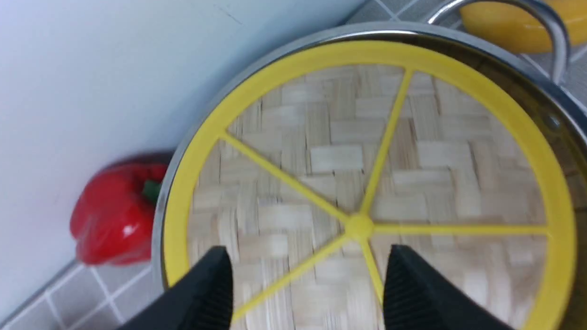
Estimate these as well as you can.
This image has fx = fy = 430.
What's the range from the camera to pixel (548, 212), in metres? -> It's about 0.198 m away.
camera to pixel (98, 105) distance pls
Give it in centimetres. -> Estimated at 25.3 cm.
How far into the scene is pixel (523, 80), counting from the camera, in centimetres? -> Roughly 23.9 cm.
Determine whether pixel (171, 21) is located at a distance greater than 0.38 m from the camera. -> no
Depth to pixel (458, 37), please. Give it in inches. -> About 10.0 in from the camera.
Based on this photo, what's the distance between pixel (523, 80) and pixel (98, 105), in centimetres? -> Roughly 24.3 cm.
